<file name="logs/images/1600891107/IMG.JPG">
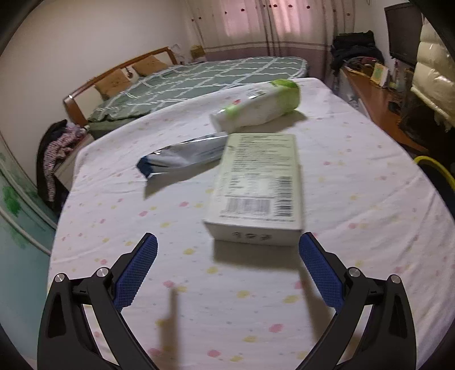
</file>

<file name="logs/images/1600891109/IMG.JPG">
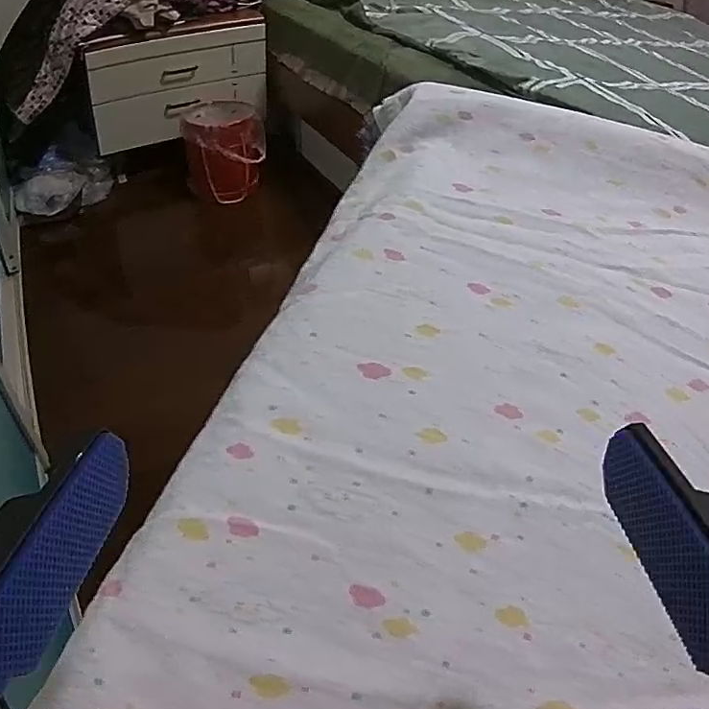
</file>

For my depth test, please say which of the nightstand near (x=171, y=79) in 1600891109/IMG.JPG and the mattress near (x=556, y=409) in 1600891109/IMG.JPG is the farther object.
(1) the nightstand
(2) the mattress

(1) the nightstand

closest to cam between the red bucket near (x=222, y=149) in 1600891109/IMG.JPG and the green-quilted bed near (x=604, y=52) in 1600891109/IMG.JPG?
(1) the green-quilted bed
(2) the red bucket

(1) the green-quilted bed

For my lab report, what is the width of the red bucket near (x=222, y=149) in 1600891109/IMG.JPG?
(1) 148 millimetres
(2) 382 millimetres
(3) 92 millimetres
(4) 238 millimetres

(4) 238 millimetres

